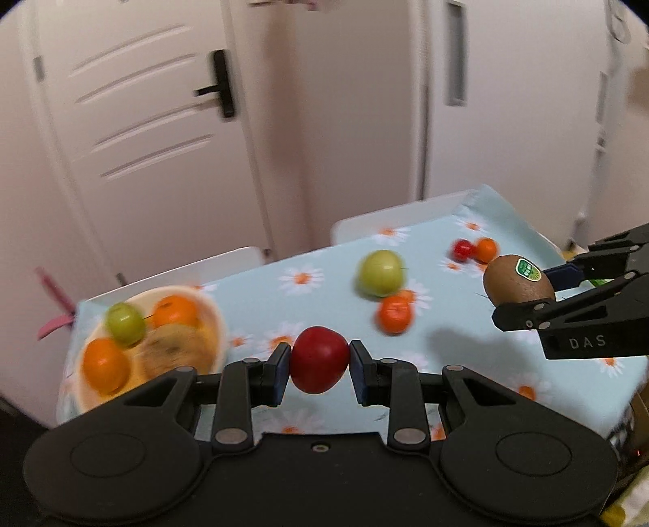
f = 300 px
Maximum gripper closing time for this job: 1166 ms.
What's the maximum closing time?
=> The maximum gripper closing time is 1166 ms.
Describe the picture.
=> A black two-fingered gripper is at a table with a blue daisy-print tablecloth, with various fruits on it and in a bowl, and white doors behind.
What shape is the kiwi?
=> The kiwi is oval.
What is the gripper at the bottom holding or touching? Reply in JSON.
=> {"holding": "round dark red fruit"}
Who's closer to the camera, the red plum at (319, 359) or the fruit bowl at (211, 320)?
=> The red plum.
